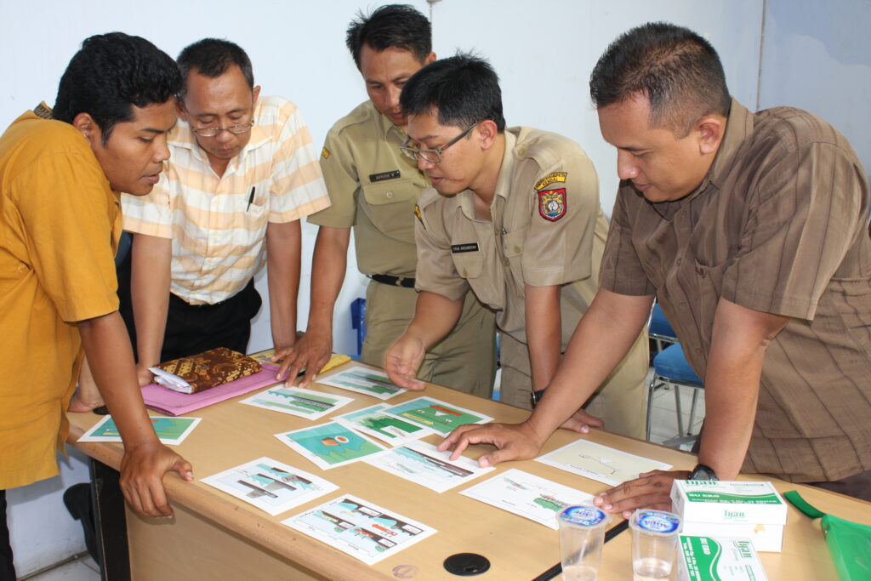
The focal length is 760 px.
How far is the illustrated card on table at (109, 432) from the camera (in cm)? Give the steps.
Edge pixels: (77, 441), (201, 418)
True span: about 29.8 cm
Apparent span = sqrt((201 - 77)^2 + (441 - 418)^2) = 126 px
Depth = focal length * true span / apparent span = 760 * 29.8 / 126 = 179.7 cm
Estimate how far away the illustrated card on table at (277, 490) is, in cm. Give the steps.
Edge pixels: (200, 480), (337, 488)
True span: about 27.3 cm
Apparent span = sqrt((337 - 200)^2 + (488 - 480)^2) = 137 px
Depth = focal length * true span / apparent span = 760 * 27.3 / 137 = 151.4 cm
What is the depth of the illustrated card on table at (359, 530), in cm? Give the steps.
Edge pixels: (283, 520), (435, 532)
True span: about 26.6 cm
Apparent span = sqrt((435 - 283)^2 + (532 - 520)^2) = 152 px
Depth = focal length * true span / apparent span = 760 * 26.6 / 152 = 133.0 cm
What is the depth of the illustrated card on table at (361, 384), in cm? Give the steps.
Edge pixels: (317, 382), (405, 391)
True span: about 24.9 cm
Apparent span = sqrt((405 - 317)^2 + (391 - 382)^2) = 88 px
Depth = focal length * true span / apparent span = 760 * 24.9 / 88 = 215.0 cm
